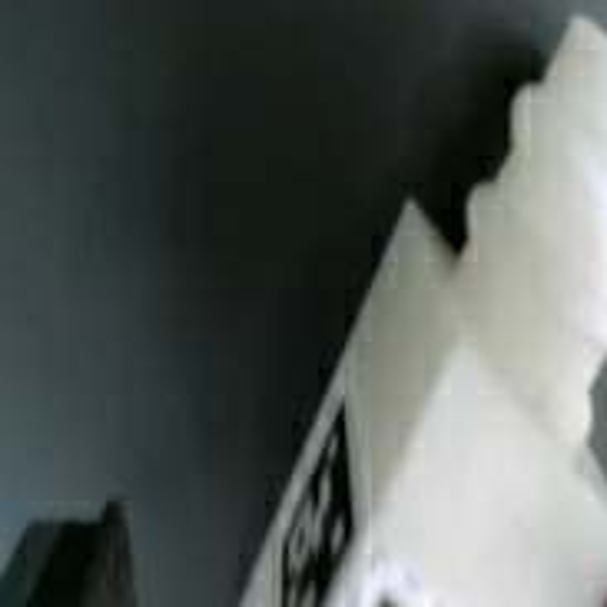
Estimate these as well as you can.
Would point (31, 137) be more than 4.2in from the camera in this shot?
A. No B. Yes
A.
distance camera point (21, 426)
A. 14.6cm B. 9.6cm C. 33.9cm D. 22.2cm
B.
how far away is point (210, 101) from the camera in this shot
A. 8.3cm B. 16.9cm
A.
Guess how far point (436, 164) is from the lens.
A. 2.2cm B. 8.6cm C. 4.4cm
B.
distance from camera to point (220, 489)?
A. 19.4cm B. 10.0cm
B.
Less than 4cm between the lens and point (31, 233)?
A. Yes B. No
B.
